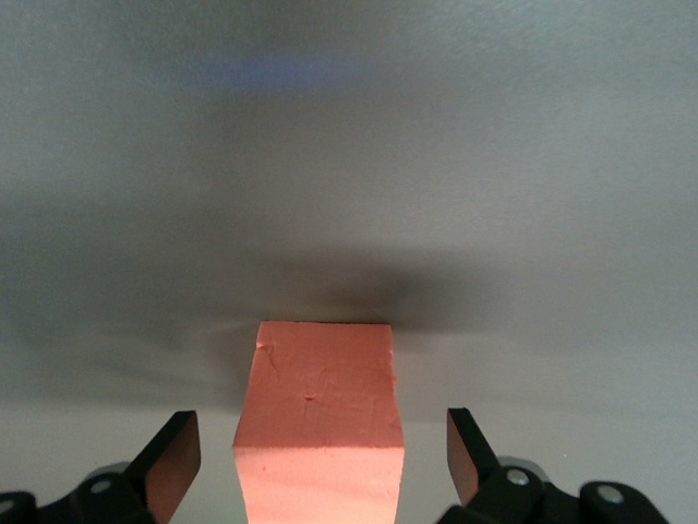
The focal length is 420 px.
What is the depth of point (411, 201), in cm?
16.0
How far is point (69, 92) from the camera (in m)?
0.14
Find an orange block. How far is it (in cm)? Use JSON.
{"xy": [319, 447], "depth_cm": 14.0}
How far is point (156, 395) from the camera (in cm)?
22.8
